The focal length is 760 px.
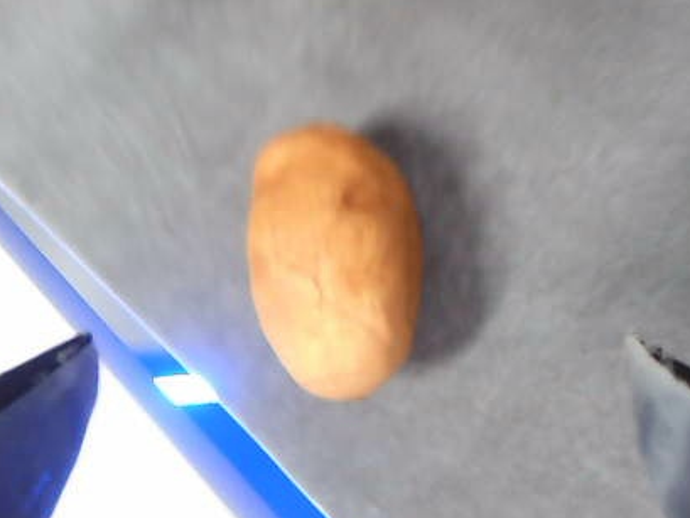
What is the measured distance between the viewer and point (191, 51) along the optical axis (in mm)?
326

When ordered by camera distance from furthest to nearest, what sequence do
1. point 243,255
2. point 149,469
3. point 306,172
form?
point 243,255 > point 306,172 > point 149,469

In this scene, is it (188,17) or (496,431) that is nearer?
(496,431)

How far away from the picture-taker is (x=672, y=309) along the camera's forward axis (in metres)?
0.250

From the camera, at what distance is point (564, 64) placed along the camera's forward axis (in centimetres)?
26.6

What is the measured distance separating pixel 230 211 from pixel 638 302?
162mm

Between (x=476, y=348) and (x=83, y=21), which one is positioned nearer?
(x=476, y=348)

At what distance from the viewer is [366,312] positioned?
9.41 inches

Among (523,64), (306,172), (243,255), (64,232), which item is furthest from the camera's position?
(64,232)

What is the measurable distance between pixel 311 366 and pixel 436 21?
13.9 centimetres

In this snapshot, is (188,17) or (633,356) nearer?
(633,356)

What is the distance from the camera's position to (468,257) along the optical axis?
0.278m

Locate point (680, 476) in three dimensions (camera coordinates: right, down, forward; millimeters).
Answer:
(40, 26, 92)

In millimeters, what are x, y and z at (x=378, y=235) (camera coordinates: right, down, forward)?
(11, -8, 241)

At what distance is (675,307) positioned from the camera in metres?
0.250

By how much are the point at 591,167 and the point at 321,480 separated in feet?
0.504

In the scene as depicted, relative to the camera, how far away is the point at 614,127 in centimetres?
25.9

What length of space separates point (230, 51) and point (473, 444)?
0.609 ft

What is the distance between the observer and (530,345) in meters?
0.268

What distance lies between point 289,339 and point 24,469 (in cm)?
16.4

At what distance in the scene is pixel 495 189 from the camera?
274mm

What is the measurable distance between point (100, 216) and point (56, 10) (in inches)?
4.01

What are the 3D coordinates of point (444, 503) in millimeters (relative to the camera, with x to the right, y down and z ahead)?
(36, 87, 278)
